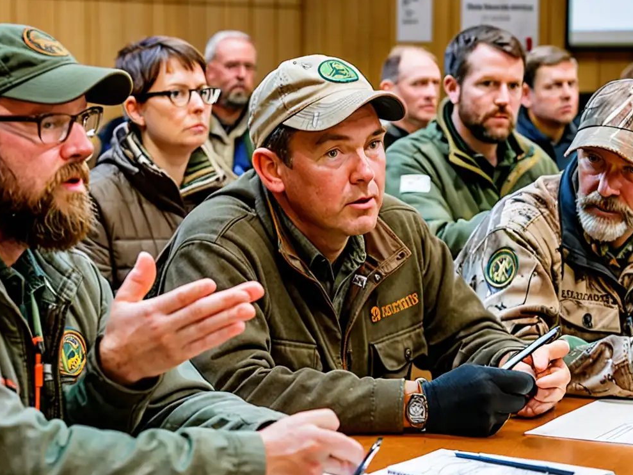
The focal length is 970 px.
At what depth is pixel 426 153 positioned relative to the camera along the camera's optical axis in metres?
4.69

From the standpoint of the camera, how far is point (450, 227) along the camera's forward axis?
13.6 feet

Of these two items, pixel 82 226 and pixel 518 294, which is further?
pixel 518 294

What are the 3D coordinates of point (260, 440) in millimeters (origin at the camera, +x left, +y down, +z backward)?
(87, 315, -1499)

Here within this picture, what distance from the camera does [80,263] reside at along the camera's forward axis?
1971mm

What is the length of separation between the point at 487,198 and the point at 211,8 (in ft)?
11.9

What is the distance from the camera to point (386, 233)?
2.52m

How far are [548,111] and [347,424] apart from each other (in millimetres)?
4816

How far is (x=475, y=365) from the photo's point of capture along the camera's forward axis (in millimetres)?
2167

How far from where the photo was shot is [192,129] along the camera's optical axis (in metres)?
4.07

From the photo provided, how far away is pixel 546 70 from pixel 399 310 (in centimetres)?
446

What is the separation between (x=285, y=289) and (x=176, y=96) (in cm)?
194

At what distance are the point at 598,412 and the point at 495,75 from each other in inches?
111

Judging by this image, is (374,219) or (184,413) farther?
(374,219)

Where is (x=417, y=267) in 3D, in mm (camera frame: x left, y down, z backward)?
(-264, 78, -2528)

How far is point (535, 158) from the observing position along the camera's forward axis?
4876 mm

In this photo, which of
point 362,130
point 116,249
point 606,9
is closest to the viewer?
point 362,130

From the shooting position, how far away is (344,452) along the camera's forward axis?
149 cm

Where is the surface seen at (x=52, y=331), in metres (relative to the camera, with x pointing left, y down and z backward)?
(0.48, 0.17, -1.78)

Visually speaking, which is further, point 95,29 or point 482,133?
point 95,29

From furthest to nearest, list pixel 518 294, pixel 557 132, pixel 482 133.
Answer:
pixel 557 132 > pixel 482 133 > pixel 518 294

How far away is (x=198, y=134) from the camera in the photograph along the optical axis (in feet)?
13.4

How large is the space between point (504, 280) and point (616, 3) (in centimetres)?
564
